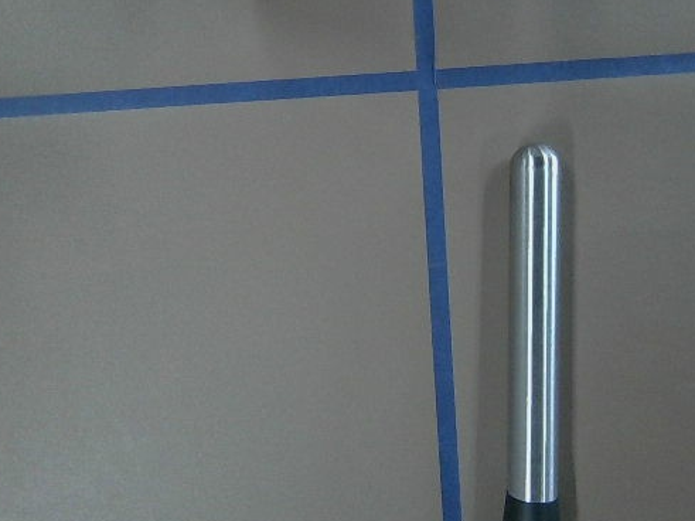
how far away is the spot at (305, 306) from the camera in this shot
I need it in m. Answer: 0.340 m
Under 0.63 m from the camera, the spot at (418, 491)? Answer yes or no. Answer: yes
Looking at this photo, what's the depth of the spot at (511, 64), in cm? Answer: 32.4 cm
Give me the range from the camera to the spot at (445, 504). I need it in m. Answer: 0.349 m
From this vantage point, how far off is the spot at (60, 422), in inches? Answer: 13.8 in
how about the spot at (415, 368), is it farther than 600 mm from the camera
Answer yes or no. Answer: no
